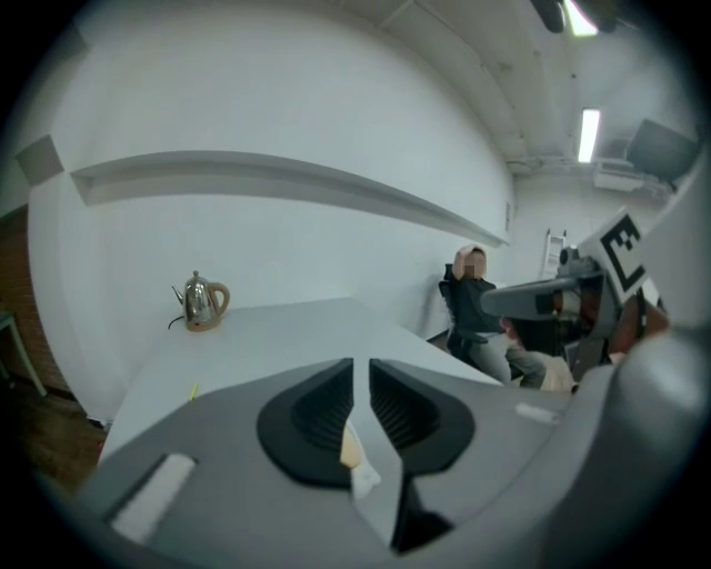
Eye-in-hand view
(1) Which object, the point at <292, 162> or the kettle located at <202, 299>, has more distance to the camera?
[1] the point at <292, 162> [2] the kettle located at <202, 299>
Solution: [1]
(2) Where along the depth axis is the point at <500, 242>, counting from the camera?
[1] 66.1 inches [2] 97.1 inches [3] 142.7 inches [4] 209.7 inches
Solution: [2]
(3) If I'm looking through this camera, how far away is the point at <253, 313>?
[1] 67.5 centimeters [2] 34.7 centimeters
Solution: [1]
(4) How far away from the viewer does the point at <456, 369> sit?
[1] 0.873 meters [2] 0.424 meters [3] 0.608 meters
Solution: [2]
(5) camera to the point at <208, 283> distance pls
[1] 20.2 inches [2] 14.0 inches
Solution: [1]
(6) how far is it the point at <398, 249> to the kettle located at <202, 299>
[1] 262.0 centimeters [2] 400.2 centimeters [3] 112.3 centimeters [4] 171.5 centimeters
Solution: [3]
